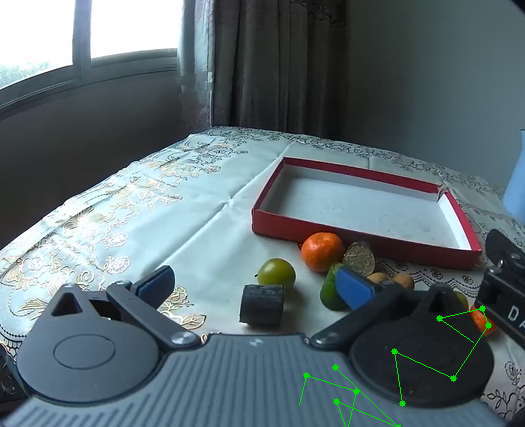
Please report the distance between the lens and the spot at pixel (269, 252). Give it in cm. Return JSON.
{"answer_cm": 27.7}
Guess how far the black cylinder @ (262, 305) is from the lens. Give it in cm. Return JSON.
{"answer_cm": 17.8}
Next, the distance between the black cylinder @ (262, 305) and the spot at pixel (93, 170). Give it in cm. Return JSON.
{"answer_cm": 84.1}
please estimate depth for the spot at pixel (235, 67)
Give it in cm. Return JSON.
{"answer_cm": 74.9}
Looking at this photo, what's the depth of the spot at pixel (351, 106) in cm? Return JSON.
{"answer_cm": 123.3}
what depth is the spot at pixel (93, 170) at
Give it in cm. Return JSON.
{"answer_cm": 73.4}
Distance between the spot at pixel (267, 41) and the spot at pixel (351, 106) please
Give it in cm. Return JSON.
{"answer_cm": 68.3}
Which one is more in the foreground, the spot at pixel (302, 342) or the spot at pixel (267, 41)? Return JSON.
{"answer": "spot at pixel (302, 342)"}
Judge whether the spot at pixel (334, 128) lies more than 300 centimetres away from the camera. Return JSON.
{"answer": false}
